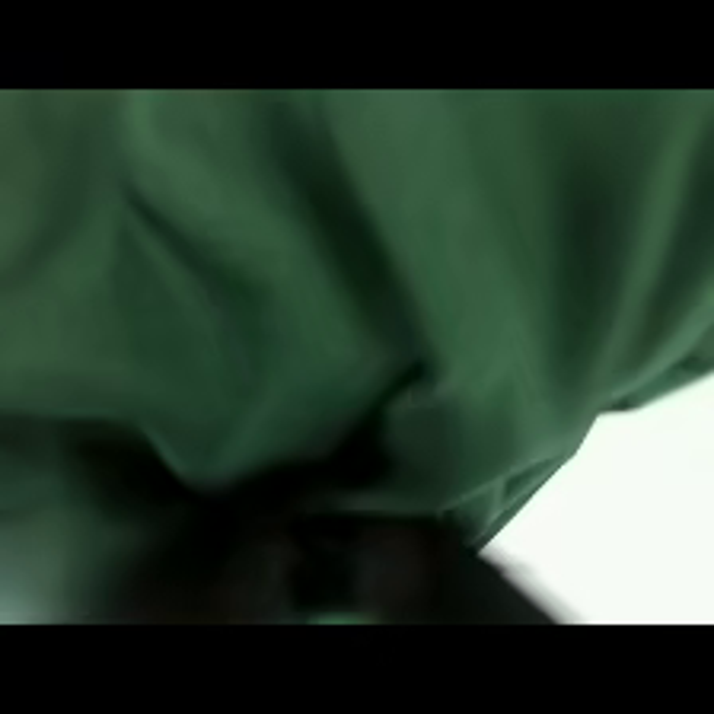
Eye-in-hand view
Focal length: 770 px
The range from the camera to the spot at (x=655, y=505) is 21.6 centimeters.
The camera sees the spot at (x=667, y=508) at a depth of 21.6 centimeters.
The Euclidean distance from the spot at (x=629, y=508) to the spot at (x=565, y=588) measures 3.0 centimeters.
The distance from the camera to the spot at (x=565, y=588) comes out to 22.4 centimeters.
